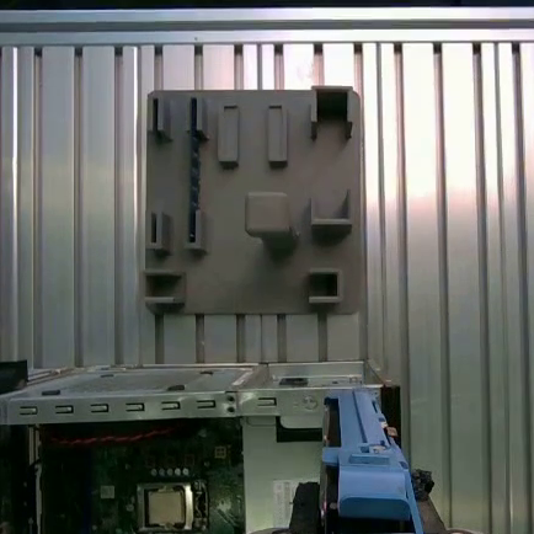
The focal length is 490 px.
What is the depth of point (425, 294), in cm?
47.5
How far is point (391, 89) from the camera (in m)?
0.48
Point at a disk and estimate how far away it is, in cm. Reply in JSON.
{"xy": [363, 473], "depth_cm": 12.6}
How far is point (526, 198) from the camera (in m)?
0.48
